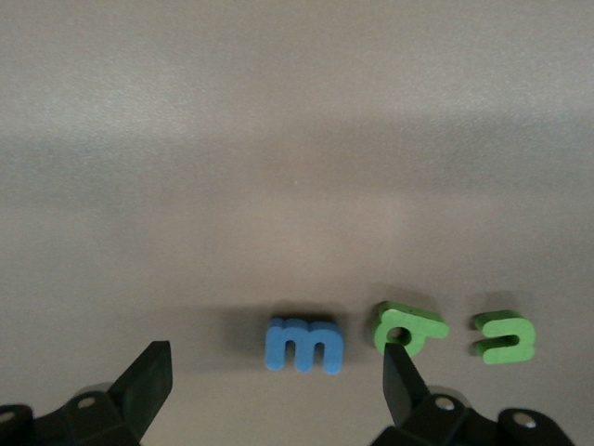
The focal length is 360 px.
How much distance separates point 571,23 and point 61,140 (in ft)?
0.702

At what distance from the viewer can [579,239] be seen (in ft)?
0.529

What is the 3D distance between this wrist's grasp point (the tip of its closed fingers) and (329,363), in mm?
25

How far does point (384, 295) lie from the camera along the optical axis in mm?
170

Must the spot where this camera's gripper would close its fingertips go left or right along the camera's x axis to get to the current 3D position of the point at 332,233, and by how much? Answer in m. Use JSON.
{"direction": "right", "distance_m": 0.025}

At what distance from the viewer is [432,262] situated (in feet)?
0.542

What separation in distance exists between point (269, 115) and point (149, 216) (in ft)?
0.231

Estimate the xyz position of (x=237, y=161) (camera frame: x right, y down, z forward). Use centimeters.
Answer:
(-2.7, -2.8, 15.5)

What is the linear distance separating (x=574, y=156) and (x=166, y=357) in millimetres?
191

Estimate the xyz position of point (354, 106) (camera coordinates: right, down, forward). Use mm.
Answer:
(22, -50, 149)

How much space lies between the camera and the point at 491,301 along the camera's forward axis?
17.0cm

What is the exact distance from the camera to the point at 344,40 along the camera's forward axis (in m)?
0.143

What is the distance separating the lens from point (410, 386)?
0.116 m

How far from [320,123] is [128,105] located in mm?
81

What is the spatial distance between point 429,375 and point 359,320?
4.8 centimetres

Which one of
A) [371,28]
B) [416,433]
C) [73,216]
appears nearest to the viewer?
[416,433]

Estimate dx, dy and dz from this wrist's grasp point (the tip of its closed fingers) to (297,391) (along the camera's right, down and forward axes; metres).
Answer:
(0.009, 0.022, 0.019)

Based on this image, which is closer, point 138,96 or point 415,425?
point 415,425

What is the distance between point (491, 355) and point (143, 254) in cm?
17.0

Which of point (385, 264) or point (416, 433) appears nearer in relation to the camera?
point (416, 433)

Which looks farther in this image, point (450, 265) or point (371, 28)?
point (450, 265)

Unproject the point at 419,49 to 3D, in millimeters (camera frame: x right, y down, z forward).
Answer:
(48, -71, 143)

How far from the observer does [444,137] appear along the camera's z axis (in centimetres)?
15.1

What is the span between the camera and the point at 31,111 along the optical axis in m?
0.152

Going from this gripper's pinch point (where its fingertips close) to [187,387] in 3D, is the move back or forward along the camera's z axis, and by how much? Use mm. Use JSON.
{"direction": "forward", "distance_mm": 20}

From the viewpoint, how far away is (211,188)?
15.9cm

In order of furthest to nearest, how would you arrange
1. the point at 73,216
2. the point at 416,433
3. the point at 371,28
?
the point at 73,216 → the point at 371,28 → the point at 416,433
